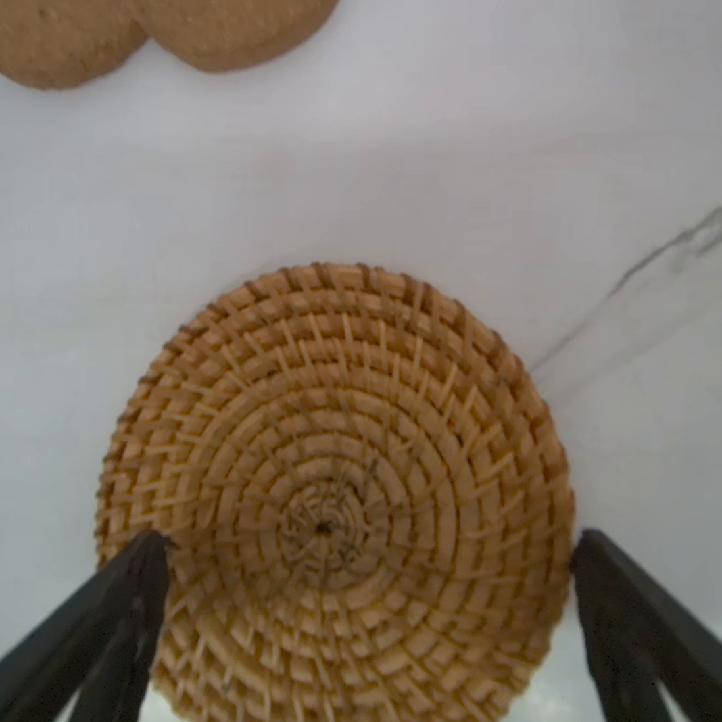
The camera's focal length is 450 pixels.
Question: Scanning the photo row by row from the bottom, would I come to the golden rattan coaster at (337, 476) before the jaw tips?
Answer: No.

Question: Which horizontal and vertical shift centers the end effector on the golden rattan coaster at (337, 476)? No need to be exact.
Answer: 7 mm to the left, then 15 mm up.

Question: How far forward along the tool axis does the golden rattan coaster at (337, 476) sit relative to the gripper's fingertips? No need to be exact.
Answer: Approximately 8 mm.

